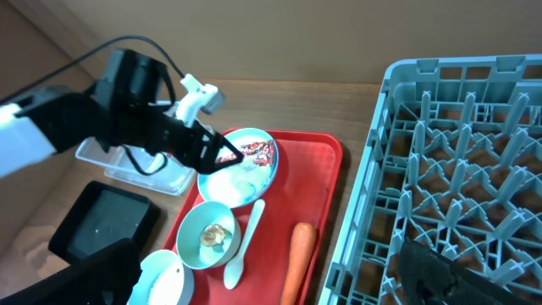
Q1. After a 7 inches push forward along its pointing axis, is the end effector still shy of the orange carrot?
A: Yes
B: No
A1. A

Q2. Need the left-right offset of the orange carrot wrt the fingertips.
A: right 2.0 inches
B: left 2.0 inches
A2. A

